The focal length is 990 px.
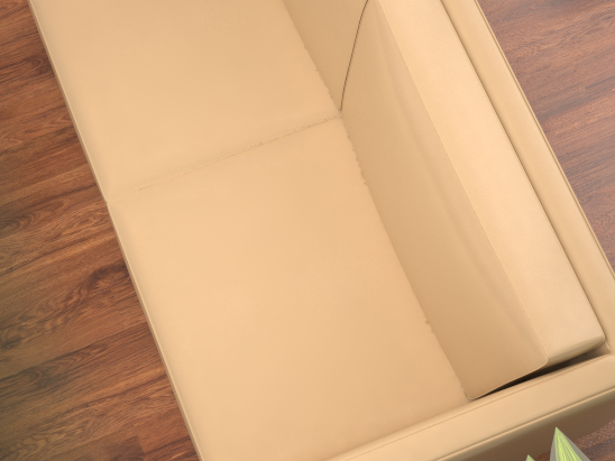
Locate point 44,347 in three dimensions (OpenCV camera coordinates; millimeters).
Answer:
(-700, 310, 2629)

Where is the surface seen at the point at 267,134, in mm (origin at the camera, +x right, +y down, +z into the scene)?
(-93, -223, 2377)

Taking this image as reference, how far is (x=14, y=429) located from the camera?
2.55m

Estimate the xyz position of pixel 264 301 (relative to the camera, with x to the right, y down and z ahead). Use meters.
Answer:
(-0.10, 0.16, 2.20)

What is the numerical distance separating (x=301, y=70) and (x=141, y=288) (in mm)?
650

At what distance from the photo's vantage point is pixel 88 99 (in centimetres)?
240

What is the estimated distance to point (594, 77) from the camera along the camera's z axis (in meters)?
2.83

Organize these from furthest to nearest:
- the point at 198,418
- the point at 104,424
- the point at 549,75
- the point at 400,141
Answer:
the point at 549,75 > the point at 104,424 > the point at 198,418 > the point at 400,141

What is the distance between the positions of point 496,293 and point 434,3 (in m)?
0.59

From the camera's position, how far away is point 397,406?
212 cm

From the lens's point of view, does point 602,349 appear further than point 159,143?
No

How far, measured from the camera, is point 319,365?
7.03 feet

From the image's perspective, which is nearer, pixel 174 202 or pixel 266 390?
pixel 266 390

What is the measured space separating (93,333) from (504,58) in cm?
131

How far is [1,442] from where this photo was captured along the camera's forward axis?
2.54m

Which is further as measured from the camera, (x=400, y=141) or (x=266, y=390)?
(x=266, y=390)

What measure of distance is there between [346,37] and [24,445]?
4.32 feet

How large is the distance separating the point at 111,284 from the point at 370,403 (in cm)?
90

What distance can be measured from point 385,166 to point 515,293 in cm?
47

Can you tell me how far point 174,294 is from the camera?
221 centimetres

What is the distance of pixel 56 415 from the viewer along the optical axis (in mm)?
2562

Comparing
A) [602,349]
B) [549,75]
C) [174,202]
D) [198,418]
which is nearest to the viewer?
[602,349]

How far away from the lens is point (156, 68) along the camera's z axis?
2.42m
